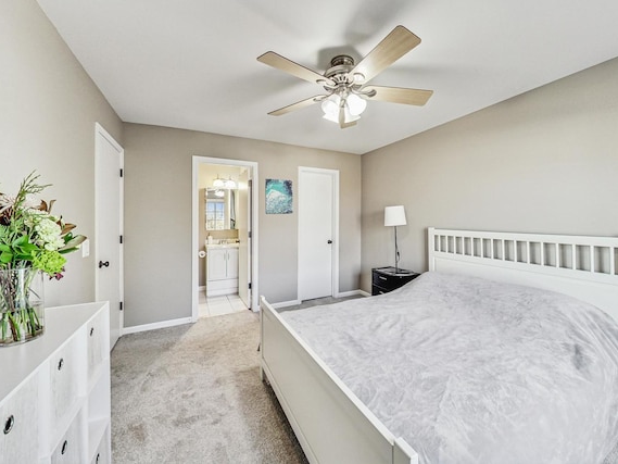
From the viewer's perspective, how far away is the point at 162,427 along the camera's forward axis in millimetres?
1768

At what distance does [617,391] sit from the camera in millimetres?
1456

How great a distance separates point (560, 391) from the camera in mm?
1203

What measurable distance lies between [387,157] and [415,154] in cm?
57

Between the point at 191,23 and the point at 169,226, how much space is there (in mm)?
2353

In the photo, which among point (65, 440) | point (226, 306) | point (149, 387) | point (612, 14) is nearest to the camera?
point (65, 440)

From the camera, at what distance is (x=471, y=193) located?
2.84 metres

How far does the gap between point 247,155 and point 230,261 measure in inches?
81.4

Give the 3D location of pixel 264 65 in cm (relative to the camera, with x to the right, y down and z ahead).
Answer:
(-33, -125, 203)

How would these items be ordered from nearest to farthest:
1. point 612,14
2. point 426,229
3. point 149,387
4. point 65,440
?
point 65,440
point 612,14
point 149,387
point 426,229

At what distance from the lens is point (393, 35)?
4.27ft

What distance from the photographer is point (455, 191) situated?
9.86 ft

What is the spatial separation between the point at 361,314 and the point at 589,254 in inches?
70.5

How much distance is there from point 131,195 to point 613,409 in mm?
4354

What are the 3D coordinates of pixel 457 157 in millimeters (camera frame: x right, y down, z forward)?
(1686, -844, 2986)

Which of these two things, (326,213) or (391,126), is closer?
(391,126)

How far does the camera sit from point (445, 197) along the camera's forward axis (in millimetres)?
3126

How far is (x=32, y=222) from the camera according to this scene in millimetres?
1040

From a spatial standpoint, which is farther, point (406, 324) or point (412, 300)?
point (412, 300)

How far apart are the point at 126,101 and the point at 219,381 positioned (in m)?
2.73

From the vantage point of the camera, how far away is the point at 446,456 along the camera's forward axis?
2.89 feet

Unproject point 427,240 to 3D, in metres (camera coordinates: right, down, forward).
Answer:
(1.51, 0.11, 3.36)

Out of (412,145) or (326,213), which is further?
(326,213)
